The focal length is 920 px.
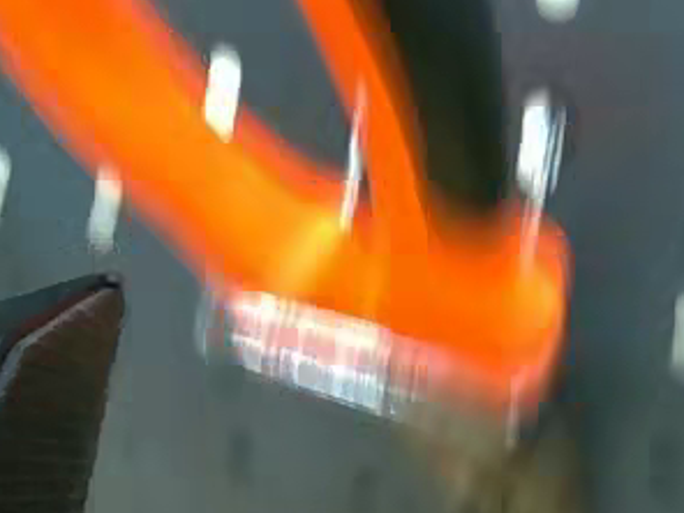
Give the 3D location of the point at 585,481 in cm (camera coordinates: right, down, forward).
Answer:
(3.8, 3.5, 14.3)

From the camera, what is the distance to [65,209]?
5.87 inches

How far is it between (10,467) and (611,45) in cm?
9.1

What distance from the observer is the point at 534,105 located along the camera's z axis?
0.126m

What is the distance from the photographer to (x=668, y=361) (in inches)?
5.24

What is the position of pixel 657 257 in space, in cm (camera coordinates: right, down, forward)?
(4.4, 0.0, 12.9)

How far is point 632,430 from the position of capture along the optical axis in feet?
0.452

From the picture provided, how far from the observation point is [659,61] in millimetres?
120

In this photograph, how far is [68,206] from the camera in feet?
0.488

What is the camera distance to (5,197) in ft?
0.502

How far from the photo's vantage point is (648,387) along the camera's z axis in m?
0.135

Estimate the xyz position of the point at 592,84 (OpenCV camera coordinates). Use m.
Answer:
(0.034, -0.024, 0.124)

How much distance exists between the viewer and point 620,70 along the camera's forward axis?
0.122 metres
